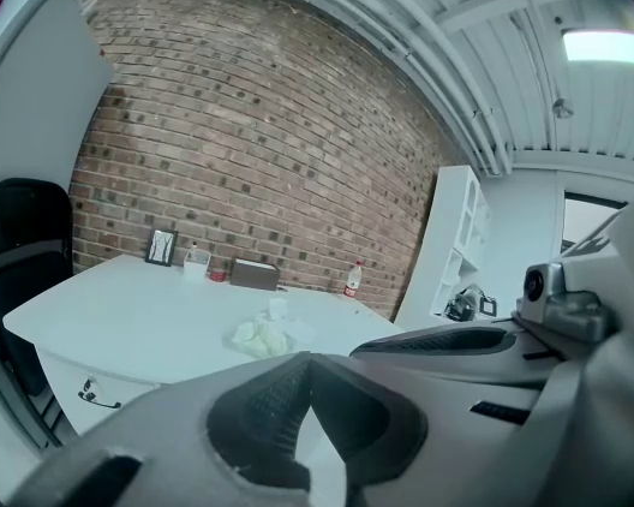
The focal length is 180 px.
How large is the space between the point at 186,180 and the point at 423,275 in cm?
155.1

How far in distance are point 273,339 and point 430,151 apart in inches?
69.87

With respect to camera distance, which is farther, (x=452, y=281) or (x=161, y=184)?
(x=452, y=281)

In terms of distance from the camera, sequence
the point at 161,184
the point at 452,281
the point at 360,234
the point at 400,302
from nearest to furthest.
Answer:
the point at 161,184 → the point at 360,234 → the point at 452,281 → the point at 400,302

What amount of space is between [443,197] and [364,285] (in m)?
0.93

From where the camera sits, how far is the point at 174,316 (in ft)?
1.16

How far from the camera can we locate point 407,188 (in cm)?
123.0

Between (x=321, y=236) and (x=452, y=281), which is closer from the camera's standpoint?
(x=321, y=236)

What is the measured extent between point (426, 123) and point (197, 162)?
1722mm

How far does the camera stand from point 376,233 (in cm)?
115.5

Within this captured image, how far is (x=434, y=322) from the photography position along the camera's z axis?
3.620 ft

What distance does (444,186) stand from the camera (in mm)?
1242

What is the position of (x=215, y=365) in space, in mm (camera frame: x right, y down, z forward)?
(-187, 207, 272)

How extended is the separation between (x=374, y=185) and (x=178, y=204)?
1.05 metres

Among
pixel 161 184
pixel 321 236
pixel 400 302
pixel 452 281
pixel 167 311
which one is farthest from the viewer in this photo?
pixel 400 302

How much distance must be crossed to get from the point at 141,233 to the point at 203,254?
0.29m

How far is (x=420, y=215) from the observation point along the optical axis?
1366mm

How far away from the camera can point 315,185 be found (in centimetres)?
89.5

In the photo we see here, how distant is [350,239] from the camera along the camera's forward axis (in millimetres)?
1061

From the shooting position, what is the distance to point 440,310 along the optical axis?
48.55 inches

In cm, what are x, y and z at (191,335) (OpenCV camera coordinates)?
(-27.0, 17.6, 31.8)

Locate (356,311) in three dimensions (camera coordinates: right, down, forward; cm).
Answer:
(18.5, 27.2, 81.7)

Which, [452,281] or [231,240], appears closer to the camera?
[231,240]
